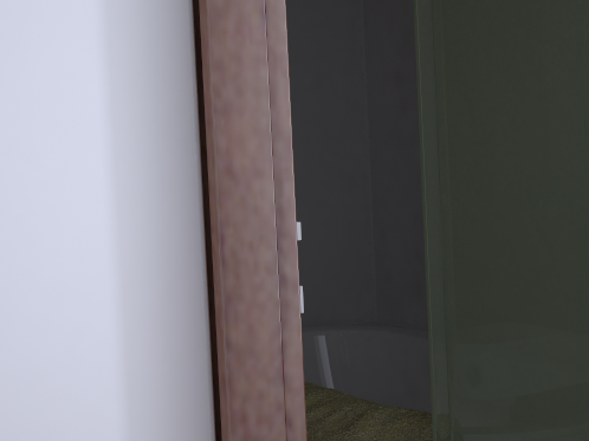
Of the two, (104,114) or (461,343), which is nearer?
(104,114)

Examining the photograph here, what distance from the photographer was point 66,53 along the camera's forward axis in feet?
2.97

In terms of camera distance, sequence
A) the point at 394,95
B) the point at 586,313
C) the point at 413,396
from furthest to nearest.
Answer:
the point at 394,95 → the point at 413,396 → the point at 586,313

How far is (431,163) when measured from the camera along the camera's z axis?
2.14 m

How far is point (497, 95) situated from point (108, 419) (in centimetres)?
123

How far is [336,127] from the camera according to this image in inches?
162

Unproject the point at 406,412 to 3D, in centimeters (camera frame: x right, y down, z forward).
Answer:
(27, 46, 255)

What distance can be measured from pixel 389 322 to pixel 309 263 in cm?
40

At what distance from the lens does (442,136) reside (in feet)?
6.96

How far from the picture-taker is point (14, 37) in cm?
88

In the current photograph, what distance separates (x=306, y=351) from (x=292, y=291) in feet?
9.67

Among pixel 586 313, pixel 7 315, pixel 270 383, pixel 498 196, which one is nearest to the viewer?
pixel 7 315

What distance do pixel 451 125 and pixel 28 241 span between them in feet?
4.37

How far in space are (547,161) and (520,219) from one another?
0.13m

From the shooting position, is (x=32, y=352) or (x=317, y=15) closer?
(x=32, y=352)

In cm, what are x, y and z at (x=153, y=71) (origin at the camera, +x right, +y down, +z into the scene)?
(-13, -13, 94)

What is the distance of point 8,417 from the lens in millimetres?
896

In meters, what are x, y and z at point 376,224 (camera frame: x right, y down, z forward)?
(0.33, 0.01, 4.18)

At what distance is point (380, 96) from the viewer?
4086mm

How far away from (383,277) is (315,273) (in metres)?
0.28

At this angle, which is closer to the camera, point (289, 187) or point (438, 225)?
point (289, 187)

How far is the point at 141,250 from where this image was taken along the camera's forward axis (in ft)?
3.10

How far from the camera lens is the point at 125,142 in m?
0.93
